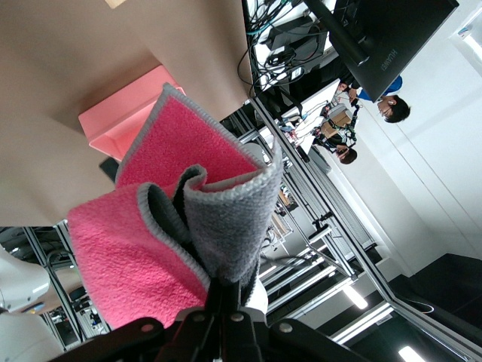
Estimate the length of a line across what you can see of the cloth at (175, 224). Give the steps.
True span ≈ 9.0 cm
Edges: (115, 190), (257, 271)
Span in the image = √((257 − 115)² + (271 − 190)²) = 163 px
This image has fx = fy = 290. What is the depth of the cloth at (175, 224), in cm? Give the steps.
Distance from the camera = focal length × true span ÷ span in the image = 290 × 9.0 ÷ 163 = 16.0 cm
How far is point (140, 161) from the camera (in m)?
0.19
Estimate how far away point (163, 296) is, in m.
0.16
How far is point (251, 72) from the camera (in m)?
1.32
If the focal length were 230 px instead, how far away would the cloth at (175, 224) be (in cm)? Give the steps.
Distance from the camera = focal length × true span ÷ span in the image = 230 × 9.0 ÷ 163 = 12.7 cm
